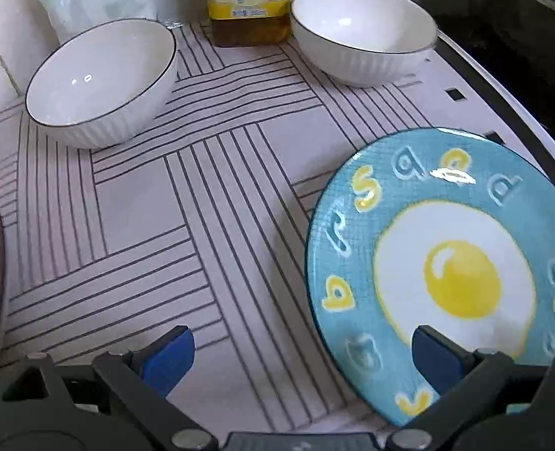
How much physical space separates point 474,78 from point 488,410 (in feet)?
1.10

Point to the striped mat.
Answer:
[144,214]

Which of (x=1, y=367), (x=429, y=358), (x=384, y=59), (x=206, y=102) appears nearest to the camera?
(x=429, y=358)

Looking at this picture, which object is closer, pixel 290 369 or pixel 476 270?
pixel 290 369

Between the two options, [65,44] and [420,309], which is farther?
[65,44]

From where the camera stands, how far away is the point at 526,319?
0.636 feet

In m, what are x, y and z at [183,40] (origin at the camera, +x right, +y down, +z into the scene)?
(-0.093, -0.183, 0.332)

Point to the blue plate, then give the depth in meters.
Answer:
[451, 270], 0.211 meters

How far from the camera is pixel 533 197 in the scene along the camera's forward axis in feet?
0.73

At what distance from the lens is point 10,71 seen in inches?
11.28

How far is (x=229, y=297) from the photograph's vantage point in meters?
0.21

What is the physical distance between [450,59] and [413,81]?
6.9 cm

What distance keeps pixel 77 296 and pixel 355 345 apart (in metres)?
0.17

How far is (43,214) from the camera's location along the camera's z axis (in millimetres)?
234

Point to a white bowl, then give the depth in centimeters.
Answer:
(101,81), 27.6 centimeters

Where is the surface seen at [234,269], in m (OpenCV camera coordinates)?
(-0.024, 0.025, 0.214)

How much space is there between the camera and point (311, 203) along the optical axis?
0.24 metres

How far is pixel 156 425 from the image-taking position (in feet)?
0.21

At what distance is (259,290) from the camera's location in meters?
0.21

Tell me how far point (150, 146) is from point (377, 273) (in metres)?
0.18
